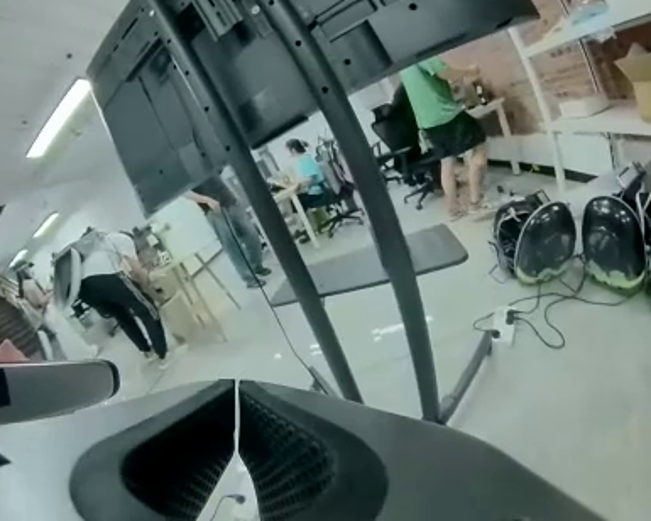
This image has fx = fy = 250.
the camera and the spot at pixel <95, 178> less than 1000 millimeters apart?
nope

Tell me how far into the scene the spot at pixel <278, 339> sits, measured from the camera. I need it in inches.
63.9 inches

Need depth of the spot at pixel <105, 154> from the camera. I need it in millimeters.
2886 millimeters

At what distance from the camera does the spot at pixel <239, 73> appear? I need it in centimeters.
45.7 centimeters

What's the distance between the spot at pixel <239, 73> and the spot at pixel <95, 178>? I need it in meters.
4.612 meters

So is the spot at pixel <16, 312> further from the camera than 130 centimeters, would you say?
yep

